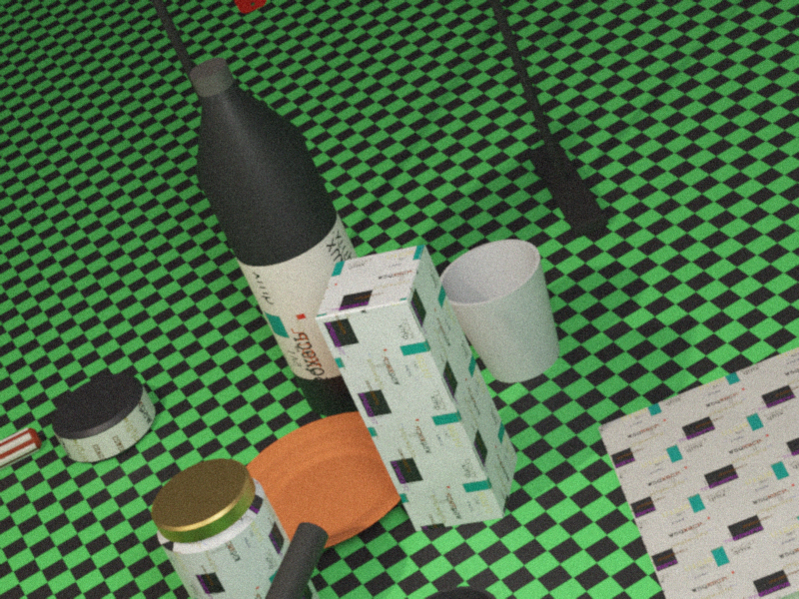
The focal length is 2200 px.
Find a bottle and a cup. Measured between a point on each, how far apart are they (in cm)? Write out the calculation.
Bottle: pixel (274, 224), depth: about 169.1 cm
Cup: pixel (509, 318), depth: about 169.7 cm
Difference across the image: about 19.5 cm
Depth difference = 169.7 - 169.1 = 0.6 cm
Total distance = sqrt(difference across the image^2 + depth difference^2) = sqrt(19.5^2 + 0.6^2) = 19.5 cm
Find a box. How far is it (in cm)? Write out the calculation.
Pixel: (417, 387)
Edges: (359, 258), (474, 521)
Apparent span = sqrt((474 - 359)^2 + (521 - 258)^2) = 287 px
Real span: about 21.5 cm
Distance = focal length * real span / apparent span = 2200 * 21.5 / 287 = 164.8 cm
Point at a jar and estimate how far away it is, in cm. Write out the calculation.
Pixel: (221, 531)
Edges: (171, 561), (273, 508)
Apparent span = sqrt((273 - 171)^2 + (561 - 508)^2) = 115 px
Real span: about 7.9 cm
Distance = focal length * real span / apparent span = 2200 * 7.9 / 115 = 151.1 cm
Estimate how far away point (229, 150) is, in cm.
166.9
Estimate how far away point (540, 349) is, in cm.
172.7
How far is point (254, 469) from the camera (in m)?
1.746
